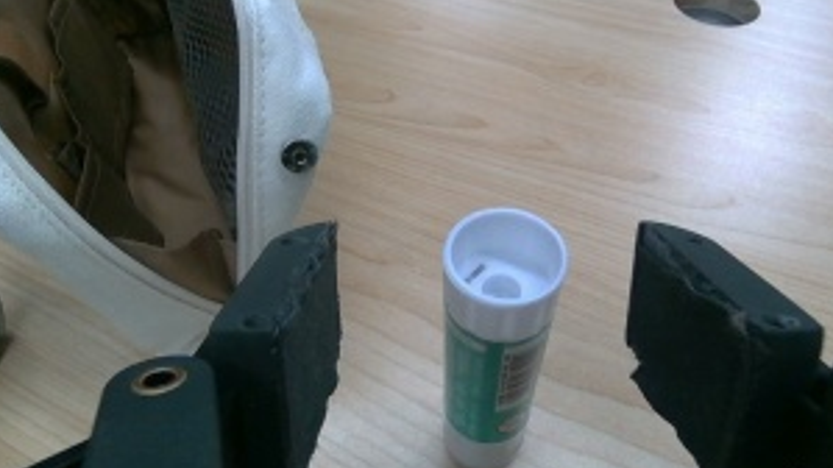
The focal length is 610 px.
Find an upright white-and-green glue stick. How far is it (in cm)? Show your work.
Location: (500, 344)
Endpoints: (444, 341), (547, 341)
Apparent size = 547 - 444 = 103 px
Real size: about 2.3 cm
Distance from the camera = focal length * real size / apparent size = 610 * 2.3 / 103 = 13.6 cm
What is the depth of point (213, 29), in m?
0.23
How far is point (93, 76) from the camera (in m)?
0.26
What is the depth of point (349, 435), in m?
0.20
